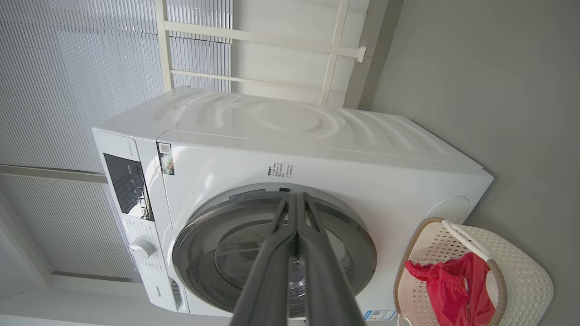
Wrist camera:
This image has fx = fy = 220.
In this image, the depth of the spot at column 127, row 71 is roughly 131 cm.
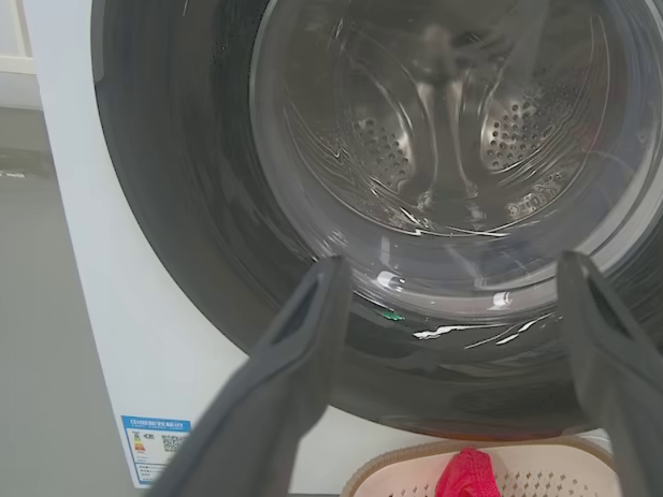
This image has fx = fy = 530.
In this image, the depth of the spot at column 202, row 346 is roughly 53 cm.
